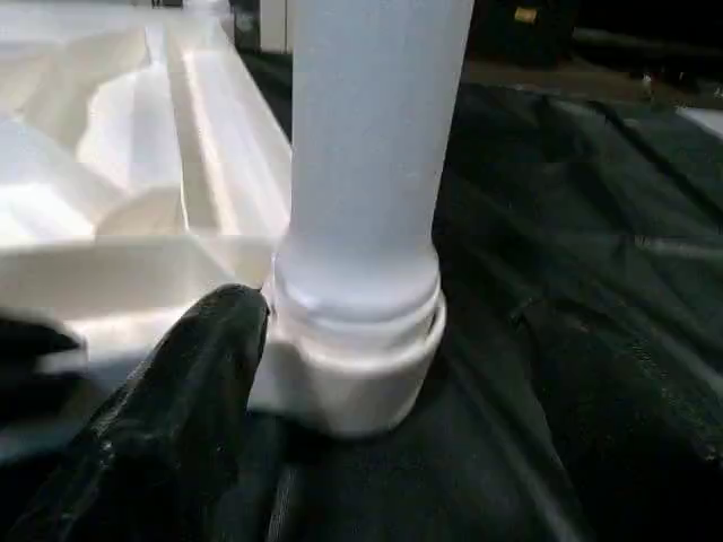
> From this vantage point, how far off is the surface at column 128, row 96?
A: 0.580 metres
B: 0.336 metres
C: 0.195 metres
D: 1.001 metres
B: 0.336 metres
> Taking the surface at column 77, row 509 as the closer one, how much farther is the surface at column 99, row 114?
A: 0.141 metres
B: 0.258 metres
B: 0.258 metres
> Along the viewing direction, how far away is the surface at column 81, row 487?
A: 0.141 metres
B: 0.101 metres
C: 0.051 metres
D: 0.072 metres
C: 0.051 metres
